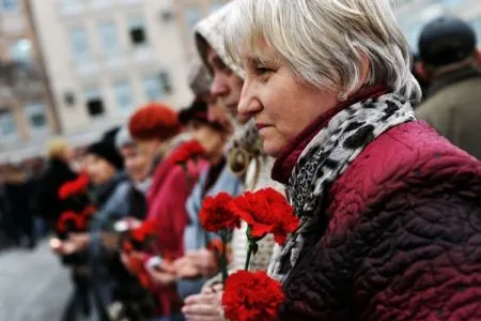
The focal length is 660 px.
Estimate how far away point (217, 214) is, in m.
1.473
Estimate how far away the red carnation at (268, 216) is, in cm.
122.7
